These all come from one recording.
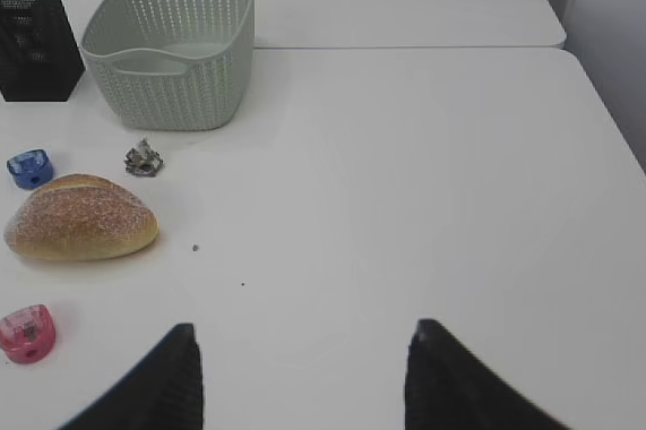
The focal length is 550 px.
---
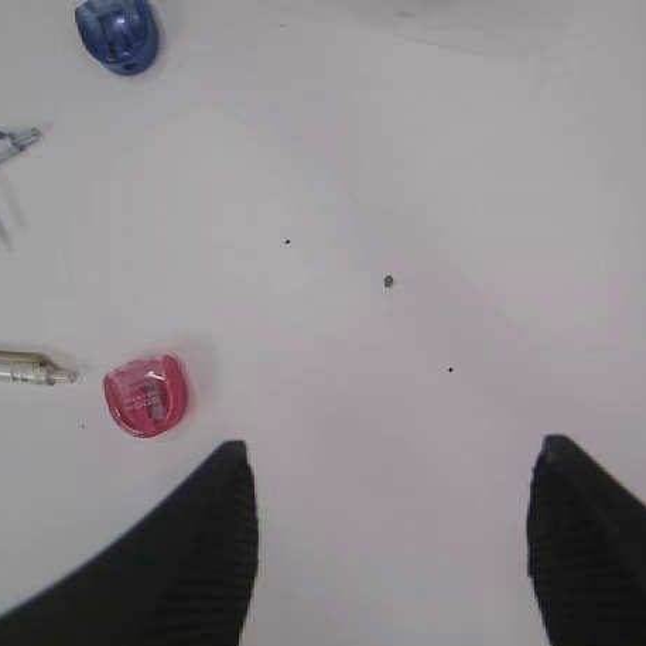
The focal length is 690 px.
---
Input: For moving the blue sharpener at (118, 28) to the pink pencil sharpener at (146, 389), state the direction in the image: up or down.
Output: down
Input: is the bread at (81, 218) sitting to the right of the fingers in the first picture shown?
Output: no
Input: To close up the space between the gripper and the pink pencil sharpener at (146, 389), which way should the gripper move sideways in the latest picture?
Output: left
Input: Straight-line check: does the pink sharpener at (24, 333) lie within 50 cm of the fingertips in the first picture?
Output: yes
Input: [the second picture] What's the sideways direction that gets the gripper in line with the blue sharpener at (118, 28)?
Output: left
